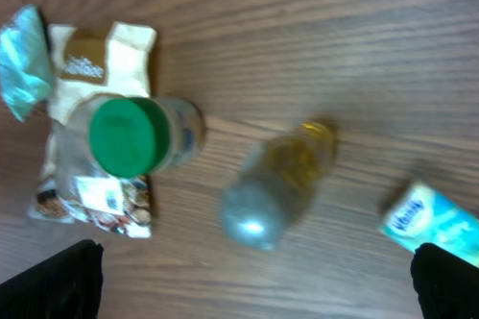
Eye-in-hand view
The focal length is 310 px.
1. To carry something from the bottle at <266, 199> over to the ribbed green lid at <130, 125>, which direction in the camera image does the arm travel, left or right?
Options: right | left
left
2. Someone faces the lens and wants the bottle at <266, 199>. Starting from the mint-green packet at <424, 219>, which way should they reach, their left or right?
Options: right | left
right
3. Which of the bottle at <266, 199> or the ribbed green lid at <130, 125> could the wrist camera touch with a longer straight move?
Options: the bottle | the ribbed green lid
the ribbed green lid
4. If the arm slides the mint-green packet at <424, 219> to the left in the image, does that move it toward or away from the ribbed green lid at <130, 125>?
Options: toward | away from
toward
5. Would a camera move just long enough to touch the bottle at <266, 199> be too short to touch the mint-green packet at <424, 219>?
Options: yes | no
yes
6. If the robot collected items in top-down order as shown in the photo, which of the mint-green packet at <424, 219> or the ribbed green lid at <130, 125> would be collected later?
Options: the mint-green packet | the ribbed green lid
the mint-green packet
